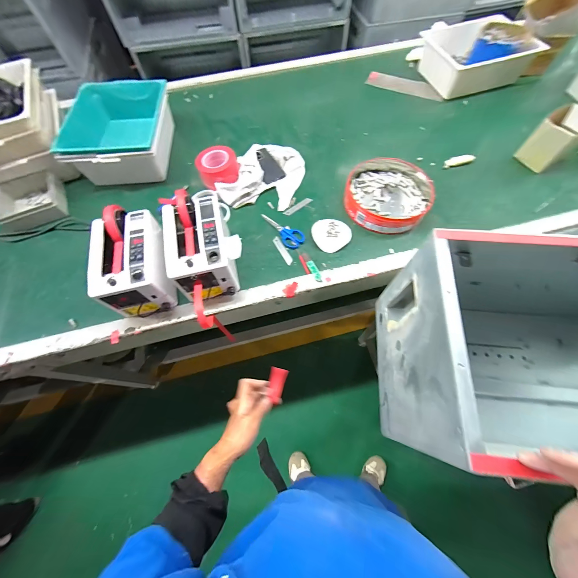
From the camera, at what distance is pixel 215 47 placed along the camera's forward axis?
4.226 feet

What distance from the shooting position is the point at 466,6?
1171 mm

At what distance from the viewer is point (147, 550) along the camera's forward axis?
301 millimetres

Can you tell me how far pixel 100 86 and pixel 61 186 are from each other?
351 millimetres

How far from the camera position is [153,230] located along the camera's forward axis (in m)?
0.615

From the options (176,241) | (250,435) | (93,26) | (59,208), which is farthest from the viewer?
(93,26)

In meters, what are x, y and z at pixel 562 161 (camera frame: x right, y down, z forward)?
(0.853, -0.397, 0.788)

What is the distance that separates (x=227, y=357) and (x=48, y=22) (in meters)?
1.605

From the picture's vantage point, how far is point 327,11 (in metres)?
1.183

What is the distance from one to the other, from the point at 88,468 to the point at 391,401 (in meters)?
1.462

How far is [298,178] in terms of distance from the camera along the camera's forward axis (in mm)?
822

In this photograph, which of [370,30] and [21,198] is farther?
[370,30]

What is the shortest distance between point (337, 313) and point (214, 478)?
0.942 metres

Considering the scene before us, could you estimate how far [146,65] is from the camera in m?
1.245

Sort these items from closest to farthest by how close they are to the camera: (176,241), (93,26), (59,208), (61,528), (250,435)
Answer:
(250,435), (176,241), (59,208), (61,528), (93,26)

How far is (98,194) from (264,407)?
91.1 centimetres

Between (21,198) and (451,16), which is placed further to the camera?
(451,16)

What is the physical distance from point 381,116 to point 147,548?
4.239ft

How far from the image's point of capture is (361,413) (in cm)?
116.8

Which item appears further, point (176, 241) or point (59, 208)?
point (59, 208)

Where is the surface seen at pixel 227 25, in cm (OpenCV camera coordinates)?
(-29.6, -126.7, 121.6)

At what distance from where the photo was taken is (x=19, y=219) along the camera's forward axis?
0.713 m

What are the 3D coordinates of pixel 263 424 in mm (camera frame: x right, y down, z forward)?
(-116, 619, 1157)
